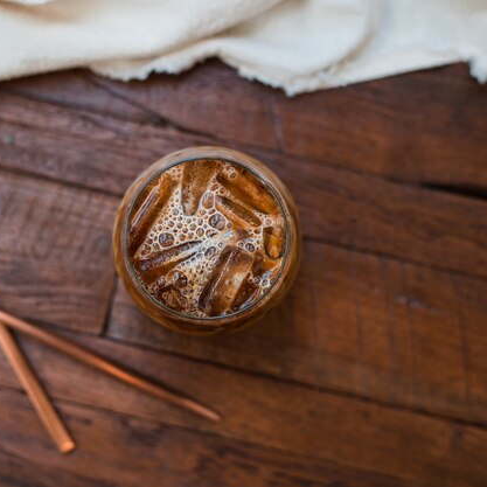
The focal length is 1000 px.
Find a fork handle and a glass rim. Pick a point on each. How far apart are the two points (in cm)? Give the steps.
Fork handle: pixel (82, 355), depth ≈ 49.9 cm
Glass rim: pixel (190, 315), depth ≈ 43.7 cm
Difference in the image plane ≈ 6.0 cm
Depth difference = 49.9 - 43.7 = 6.2 cm
Total distance = sqrt(difference in the image plane^2 + depth difference^2) = sqrt(6.0^2 + 6.2^2) = 8.6 cm
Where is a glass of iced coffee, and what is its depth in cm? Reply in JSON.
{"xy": [207, 241], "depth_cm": 45.5}
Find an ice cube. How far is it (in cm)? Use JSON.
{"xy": [148, 210], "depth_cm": 45.5}
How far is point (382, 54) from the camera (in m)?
0.517
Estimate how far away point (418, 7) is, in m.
0.517
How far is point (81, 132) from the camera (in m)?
0.515
